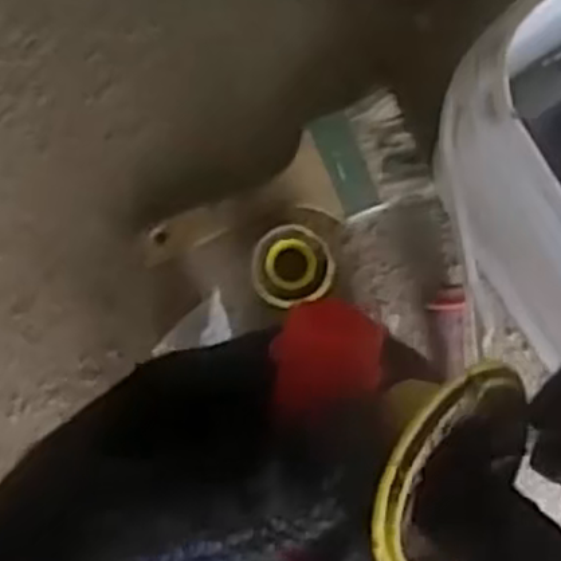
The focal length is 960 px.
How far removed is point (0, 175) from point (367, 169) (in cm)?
24.3

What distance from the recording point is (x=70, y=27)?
0.640 metres

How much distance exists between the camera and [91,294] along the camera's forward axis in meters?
0.639

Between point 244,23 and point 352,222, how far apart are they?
15.3 cm

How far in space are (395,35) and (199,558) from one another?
0.488m

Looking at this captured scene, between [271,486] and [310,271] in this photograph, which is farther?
[310,271]

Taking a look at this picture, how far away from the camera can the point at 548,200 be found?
39.5 cm

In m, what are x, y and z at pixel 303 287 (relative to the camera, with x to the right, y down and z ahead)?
(0.015, 0.004, 0.624)

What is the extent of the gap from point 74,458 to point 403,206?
0.432 m

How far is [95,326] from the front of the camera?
64.1 cm

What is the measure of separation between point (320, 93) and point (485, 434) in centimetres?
43.0

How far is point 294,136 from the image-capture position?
0.632m

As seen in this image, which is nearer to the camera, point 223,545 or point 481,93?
point 223,545

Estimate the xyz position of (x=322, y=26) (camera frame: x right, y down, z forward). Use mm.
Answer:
(29, -172, 634)

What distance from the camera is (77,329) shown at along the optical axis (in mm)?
642

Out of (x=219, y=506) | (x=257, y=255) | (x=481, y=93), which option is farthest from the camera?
(x=257, y=255)

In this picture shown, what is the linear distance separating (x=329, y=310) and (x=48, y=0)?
1.564 feet

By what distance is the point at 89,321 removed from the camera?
2.105 feet

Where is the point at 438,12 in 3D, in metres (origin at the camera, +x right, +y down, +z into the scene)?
(0.107, -0.181, 0.633)

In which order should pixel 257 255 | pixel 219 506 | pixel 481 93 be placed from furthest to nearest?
pixel 257 255
pixel 481 93
pixel 219 506

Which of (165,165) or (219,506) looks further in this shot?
(165,165)

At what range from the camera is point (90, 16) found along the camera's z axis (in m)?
0.642

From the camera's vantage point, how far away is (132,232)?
2.082 feet
